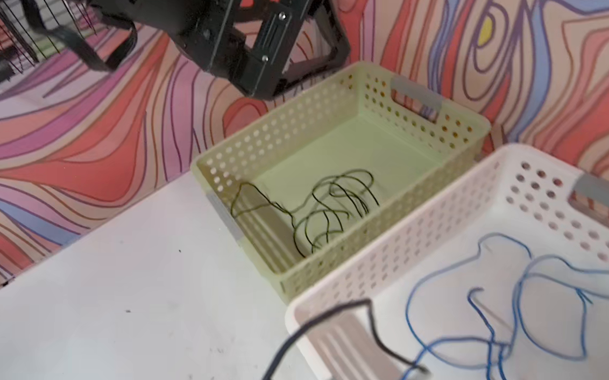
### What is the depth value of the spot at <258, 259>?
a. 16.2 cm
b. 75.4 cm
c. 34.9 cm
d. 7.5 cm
c

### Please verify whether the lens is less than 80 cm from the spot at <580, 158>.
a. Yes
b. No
a

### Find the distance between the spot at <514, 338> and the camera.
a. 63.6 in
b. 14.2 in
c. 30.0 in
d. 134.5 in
b

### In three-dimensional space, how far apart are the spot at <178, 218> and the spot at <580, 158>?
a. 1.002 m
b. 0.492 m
b

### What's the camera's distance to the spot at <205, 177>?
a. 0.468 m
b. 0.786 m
a

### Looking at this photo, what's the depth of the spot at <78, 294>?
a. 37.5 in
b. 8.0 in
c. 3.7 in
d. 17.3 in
d

